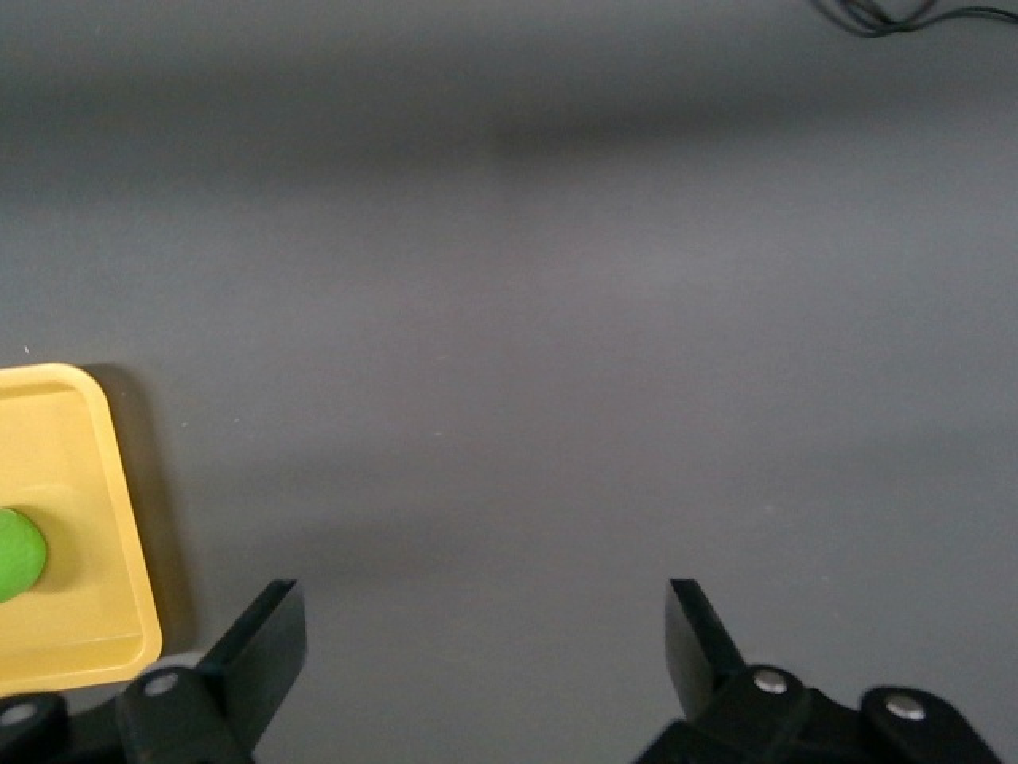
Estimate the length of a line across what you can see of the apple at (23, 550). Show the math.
Physical size ≈ 6.0 cm
Endpoints: (23, 516), (23, 592)
Size in pixels = 592 - 516 = 76 px
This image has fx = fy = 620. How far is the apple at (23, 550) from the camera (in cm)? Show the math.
Depth = focal length · physical size / size in pixels = 620 · 6.0 / 76 = 48.9 cm
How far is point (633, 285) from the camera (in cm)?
50.0
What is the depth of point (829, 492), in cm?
53.2
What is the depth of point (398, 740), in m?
0.55
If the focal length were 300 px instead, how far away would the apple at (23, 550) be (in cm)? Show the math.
Depth = focal length · physical size / size in pixels = 300 · 6.0 / 76 = 23.7 cm
